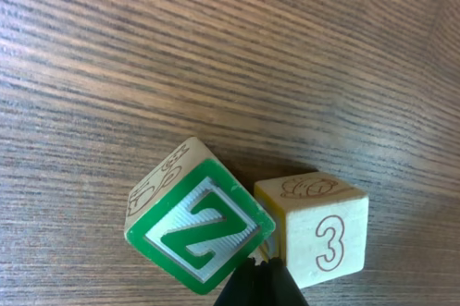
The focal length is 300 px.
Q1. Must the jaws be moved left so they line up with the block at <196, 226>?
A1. yes

